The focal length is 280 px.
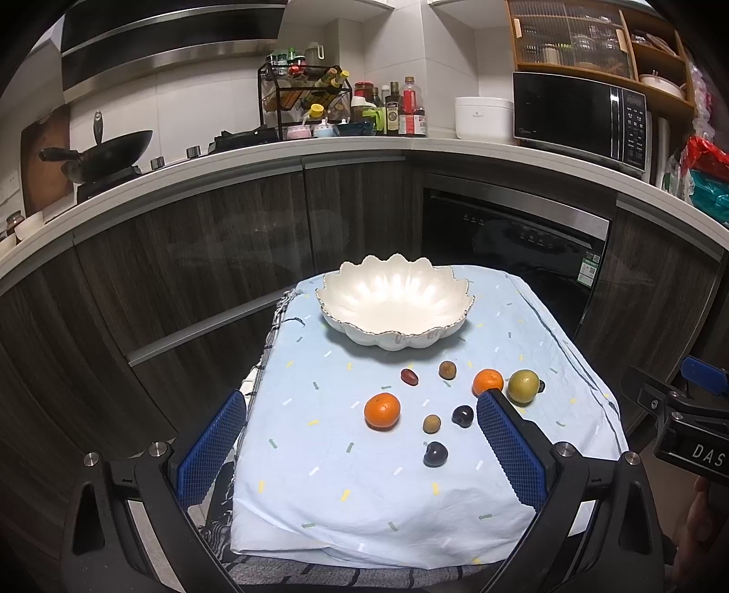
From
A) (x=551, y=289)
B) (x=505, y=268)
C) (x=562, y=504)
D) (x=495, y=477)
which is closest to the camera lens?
(x=562, y=504)

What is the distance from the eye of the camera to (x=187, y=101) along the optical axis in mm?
694

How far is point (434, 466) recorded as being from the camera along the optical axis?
27.9cm

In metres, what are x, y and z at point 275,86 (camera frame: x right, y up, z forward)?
(-0.300, 0.800, 0.733)

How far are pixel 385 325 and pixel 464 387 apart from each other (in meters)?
0.190

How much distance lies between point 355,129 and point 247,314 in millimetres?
664

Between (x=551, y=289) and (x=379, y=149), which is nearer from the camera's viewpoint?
(x=551, y=289)

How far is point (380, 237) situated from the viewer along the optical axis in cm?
88.3

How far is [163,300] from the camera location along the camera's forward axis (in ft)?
1.791

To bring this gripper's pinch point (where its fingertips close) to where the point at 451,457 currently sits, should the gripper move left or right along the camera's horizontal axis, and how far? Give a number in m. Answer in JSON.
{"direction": "right", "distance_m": 0.109}

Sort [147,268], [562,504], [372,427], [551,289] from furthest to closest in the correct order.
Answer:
[551,289] → [147,268] → [372,427] → [562,504]

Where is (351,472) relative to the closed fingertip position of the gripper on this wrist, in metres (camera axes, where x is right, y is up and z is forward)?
(-0.009, -0.150, 0.152)

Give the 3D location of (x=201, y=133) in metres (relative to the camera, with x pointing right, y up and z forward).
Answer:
(-0.620, 0.689, 0.806)

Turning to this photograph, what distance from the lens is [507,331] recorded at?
47.7 centimetres

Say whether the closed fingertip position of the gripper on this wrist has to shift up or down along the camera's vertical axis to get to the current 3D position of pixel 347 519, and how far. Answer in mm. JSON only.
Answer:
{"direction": "down", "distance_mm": 185}

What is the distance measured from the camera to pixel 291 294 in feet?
2.019

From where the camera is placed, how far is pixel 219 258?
600 millimetres

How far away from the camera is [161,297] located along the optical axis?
1.767 feet

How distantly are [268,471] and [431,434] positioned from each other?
0.206 metres

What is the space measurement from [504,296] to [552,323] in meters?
0.134

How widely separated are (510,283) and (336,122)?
2.819 ft

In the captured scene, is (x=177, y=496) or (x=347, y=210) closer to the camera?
(x=177, y=496)

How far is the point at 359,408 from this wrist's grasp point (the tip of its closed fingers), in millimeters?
253

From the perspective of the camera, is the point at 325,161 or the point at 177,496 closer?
the point at 177,496

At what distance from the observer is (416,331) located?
493mm

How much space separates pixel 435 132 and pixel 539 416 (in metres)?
1.006

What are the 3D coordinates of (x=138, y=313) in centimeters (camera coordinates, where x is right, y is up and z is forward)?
(-52.2, -0.7, 51.2)
